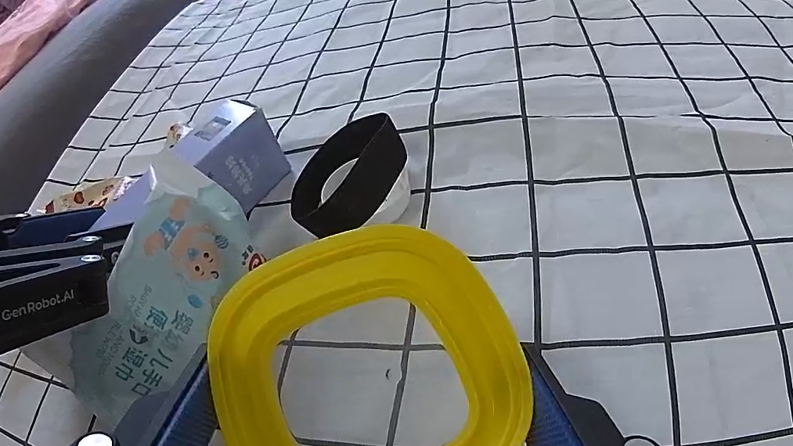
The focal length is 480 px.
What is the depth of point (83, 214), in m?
0.204
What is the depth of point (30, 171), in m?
0.549
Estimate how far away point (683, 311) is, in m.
0.143
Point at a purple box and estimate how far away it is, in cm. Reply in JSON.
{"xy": [235, 147], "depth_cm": 22.7}
